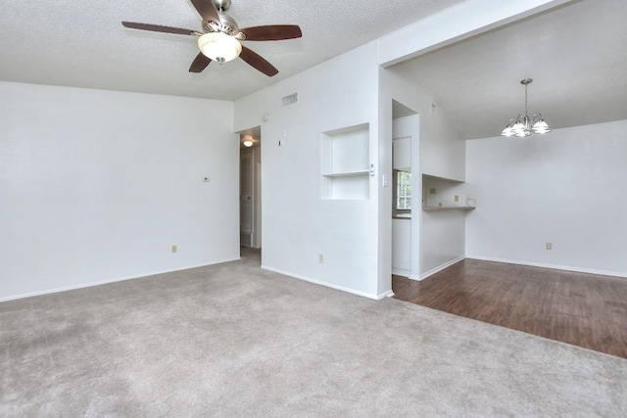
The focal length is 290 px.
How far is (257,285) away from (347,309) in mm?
1355

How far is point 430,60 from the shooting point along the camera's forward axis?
345 centimetres

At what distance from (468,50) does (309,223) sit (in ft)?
9.08

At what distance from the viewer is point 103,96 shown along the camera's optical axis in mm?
3957

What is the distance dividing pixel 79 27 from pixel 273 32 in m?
1.87

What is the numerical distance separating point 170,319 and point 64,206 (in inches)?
93.3

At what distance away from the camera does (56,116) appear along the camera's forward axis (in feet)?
12.0

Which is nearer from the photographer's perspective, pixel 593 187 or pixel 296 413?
pixel 296 413

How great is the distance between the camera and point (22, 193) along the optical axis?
11.4 ft

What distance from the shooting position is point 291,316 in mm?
2764

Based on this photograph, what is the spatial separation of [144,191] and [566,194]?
22.2 ft

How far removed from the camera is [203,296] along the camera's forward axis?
3.36 m

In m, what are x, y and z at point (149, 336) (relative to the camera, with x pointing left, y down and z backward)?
(1.35, 1.05, -2.38)

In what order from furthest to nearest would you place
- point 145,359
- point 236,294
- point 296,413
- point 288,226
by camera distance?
point 288,226 > point 236,294 > point 145,359 > point 296,413

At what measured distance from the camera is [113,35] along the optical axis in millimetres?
2729

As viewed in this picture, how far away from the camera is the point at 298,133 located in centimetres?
407

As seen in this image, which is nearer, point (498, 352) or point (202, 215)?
point (498, 352)

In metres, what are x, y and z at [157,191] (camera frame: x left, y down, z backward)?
(2.38, -0.27, -4.41)

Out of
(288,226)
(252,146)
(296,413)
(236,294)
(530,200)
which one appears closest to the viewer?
(296,413)

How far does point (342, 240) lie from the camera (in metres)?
3.57

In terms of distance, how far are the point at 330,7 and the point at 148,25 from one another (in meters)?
1.46

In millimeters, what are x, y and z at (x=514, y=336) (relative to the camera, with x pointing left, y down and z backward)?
(-1665, 1054, -2396)

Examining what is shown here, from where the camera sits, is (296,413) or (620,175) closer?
(296,413)
